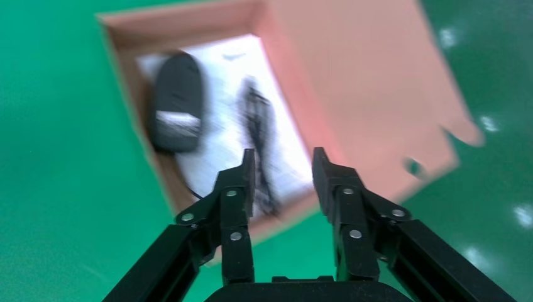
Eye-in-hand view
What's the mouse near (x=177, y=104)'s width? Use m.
0.054
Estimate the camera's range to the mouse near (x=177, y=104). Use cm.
28.4
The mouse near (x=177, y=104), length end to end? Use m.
0.110
